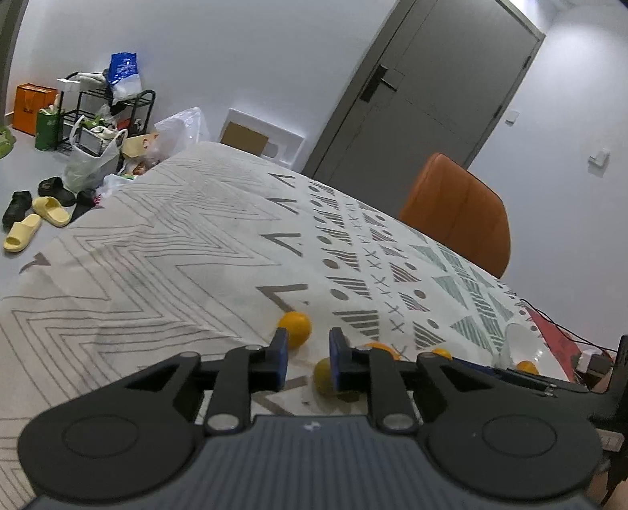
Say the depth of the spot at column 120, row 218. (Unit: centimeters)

~20.8cm

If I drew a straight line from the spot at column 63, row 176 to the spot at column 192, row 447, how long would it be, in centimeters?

~176.6cm

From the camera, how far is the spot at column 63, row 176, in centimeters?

~112.9cm

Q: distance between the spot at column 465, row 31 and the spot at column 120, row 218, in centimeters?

~188.0cm

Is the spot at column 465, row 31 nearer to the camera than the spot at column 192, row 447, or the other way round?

the spot at column 192, row 447

